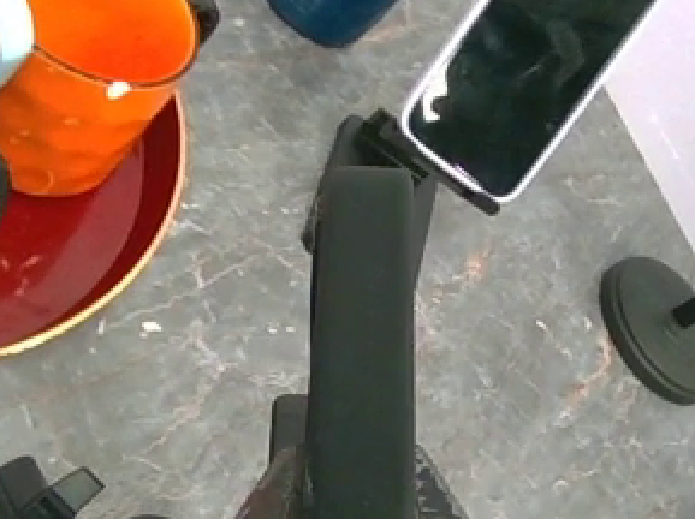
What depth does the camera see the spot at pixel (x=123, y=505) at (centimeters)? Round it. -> 37 centimeters.
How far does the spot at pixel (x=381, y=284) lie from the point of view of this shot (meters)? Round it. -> 0.12 meters.
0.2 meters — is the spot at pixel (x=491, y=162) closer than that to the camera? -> No.
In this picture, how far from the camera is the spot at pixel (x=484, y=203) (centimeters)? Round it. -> 48 centimeters.
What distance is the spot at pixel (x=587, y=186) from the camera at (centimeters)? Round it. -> 71 centimeters.
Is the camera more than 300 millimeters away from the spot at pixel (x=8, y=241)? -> Yes.
